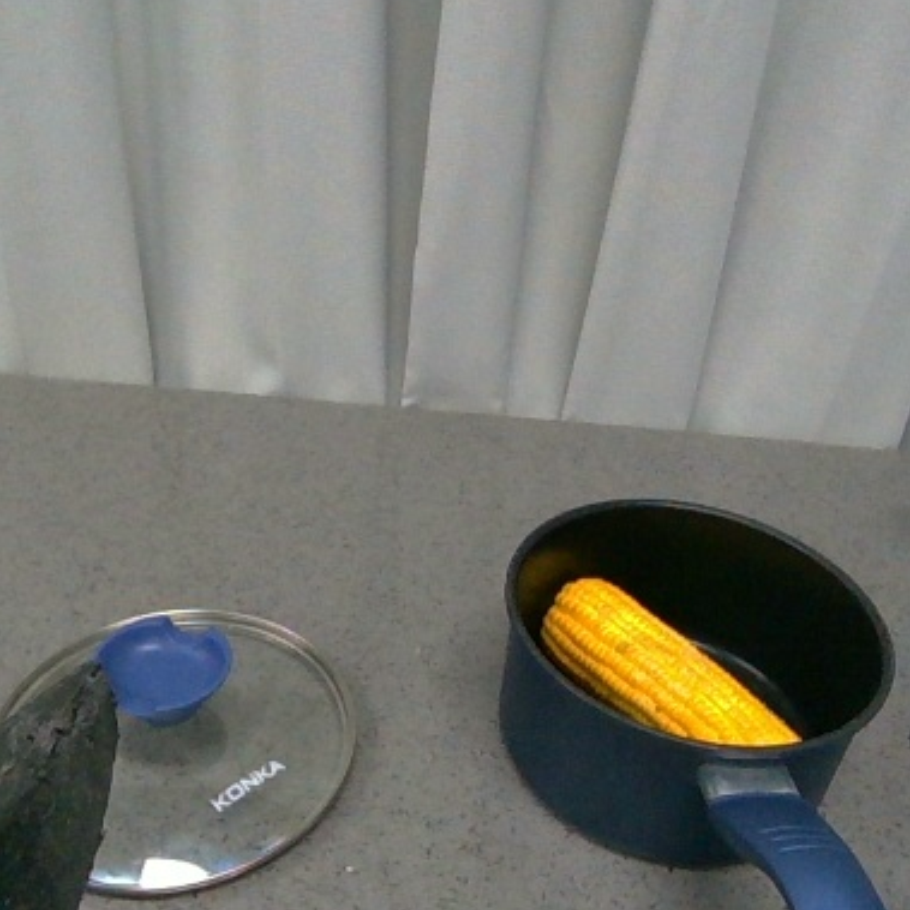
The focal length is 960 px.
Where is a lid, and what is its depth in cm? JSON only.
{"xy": [236, 747], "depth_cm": 45.0}
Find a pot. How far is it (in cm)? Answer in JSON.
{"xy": [759, 599], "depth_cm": 49.0}
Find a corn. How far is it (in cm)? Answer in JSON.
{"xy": [603, 639], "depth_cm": 44.8}
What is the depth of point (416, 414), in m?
0.740
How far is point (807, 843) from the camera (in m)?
0.316
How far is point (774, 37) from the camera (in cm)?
59.6
